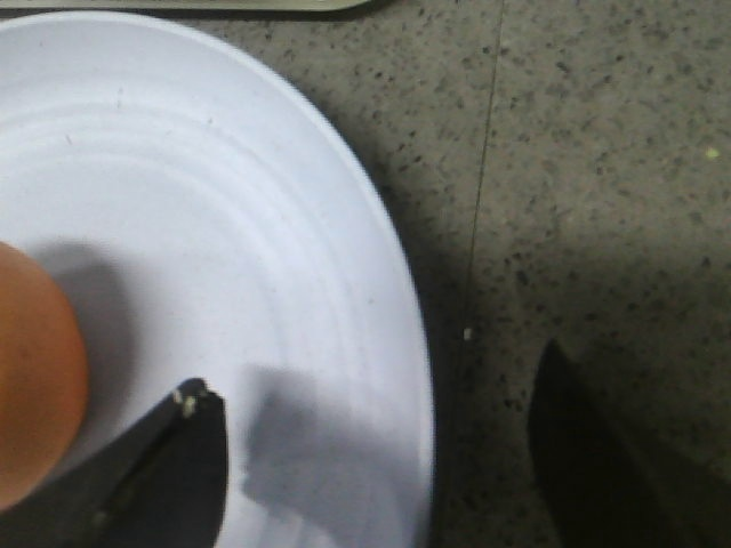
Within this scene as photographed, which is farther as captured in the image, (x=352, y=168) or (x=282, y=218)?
(x=282, y=218)

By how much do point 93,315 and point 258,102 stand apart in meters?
0.08

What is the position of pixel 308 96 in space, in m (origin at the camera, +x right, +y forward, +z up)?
(-0.016, 0.172, 0.050)

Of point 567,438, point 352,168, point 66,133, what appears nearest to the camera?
point 567,438

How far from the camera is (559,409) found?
9.8cm

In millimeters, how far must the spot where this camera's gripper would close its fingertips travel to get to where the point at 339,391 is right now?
20

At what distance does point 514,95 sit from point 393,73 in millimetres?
36

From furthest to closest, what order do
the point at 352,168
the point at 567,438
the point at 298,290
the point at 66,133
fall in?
the point at 66,133
the point at 298,290
the point at 352,168
the point at 567,438

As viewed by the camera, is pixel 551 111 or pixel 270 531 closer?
pixel 270 531

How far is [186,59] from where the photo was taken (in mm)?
150

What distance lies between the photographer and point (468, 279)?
5.69 inches

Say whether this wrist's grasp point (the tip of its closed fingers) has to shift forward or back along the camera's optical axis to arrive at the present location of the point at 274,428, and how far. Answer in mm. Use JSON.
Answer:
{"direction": "forward", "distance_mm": 26}

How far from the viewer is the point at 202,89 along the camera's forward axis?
0.15 m

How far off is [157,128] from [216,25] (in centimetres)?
4.7

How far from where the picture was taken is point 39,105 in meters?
0.17

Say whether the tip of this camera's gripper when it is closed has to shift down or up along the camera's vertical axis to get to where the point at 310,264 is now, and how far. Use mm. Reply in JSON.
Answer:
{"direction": "up", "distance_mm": 31}

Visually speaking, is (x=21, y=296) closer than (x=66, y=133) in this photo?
Yes

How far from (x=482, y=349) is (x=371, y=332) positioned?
0.099ft

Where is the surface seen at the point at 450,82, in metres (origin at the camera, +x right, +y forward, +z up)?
(0.026, 0.163, 0.052)

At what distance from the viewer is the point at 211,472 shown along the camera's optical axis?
0.11 m

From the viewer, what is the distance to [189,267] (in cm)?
15.8

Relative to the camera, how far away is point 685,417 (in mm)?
125

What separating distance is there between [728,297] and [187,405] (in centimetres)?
12.1

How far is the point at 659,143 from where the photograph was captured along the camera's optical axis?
0.14 metres

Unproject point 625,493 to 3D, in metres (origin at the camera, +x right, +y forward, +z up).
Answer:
(0.036, 0.077, -0.031)

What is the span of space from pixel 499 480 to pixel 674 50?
0.397 ft

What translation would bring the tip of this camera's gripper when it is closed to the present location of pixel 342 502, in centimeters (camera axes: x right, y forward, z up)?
(-0.7, 0.9, -2.2)
